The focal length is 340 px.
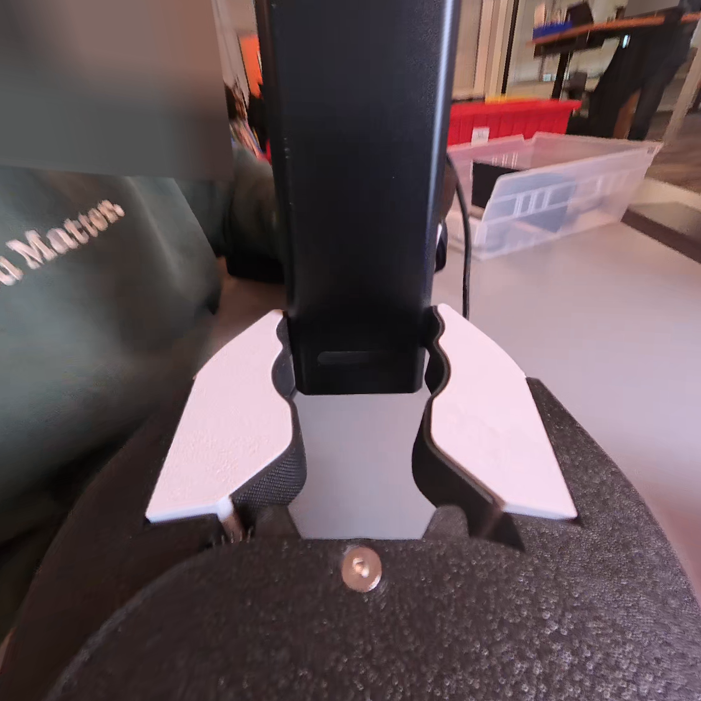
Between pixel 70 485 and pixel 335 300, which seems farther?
pixel 70 485

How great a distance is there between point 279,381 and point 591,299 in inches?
14.24

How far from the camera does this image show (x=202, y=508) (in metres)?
0.064

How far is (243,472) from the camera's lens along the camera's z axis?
69 mm

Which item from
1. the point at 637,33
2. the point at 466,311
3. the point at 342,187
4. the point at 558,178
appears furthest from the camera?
the point at 637,33

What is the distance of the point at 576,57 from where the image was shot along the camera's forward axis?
11.770 feet

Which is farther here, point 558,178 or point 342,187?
point 558,178

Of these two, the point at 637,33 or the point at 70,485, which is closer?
the point at 70,485

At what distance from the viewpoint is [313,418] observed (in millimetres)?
250

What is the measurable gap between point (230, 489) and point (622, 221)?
25.45 inches

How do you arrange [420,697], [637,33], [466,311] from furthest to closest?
[637,33] > [466,311] > [420,697]

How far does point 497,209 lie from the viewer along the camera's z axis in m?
0.379

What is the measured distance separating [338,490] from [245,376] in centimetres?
13.6

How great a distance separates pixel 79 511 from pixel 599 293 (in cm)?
42.7

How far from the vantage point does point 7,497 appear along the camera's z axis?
182mm

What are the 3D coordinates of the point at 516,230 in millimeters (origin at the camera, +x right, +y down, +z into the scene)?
(214, -154, 415)

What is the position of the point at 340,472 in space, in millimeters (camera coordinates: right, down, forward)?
(-5, 76, 214)

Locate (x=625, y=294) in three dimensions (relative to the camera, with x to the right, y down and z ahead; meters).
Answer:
(0.286, -0.058, 0.335)

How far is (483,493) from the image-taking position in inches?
2.53

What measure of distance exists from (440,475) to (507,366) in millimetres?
41

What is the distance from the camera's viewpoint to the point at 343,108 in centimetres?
8.3

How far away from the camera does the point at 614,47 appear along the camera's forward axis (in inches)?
143.76

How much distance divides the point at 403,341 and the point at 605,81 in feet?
13.767
